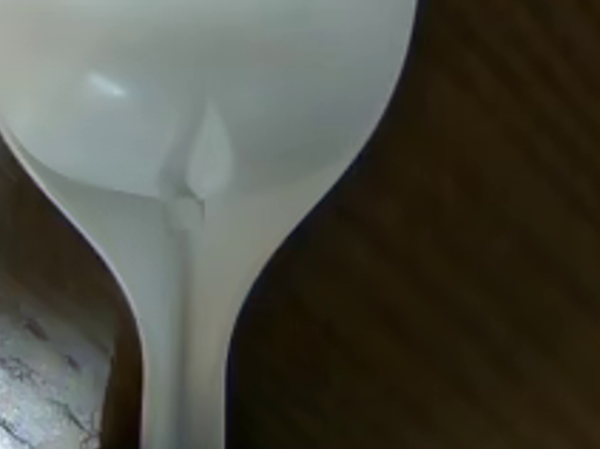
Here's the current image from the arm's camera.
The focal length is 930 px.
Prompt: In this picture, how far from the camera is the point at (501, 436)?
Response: 9.8 centimeters

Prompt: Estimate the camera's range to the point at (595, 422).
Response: 9.8 centimeters

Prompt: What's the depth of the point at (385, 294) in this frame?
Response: 9.0 centimeters

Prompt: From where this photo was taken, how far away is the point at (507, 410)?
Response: 9.7 centimeters

